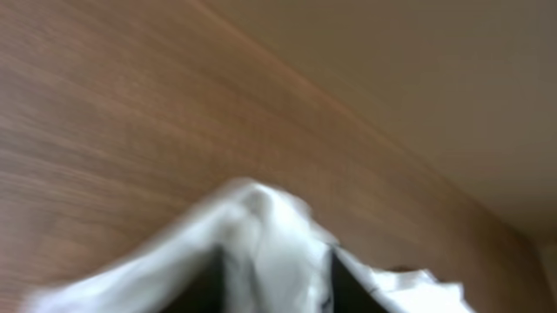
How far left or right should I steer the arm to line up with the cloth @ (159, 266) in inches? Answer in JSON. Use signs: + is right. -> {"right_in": -3.5}
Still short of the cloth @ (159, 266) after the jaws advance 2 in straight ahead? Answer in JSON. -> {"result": true}
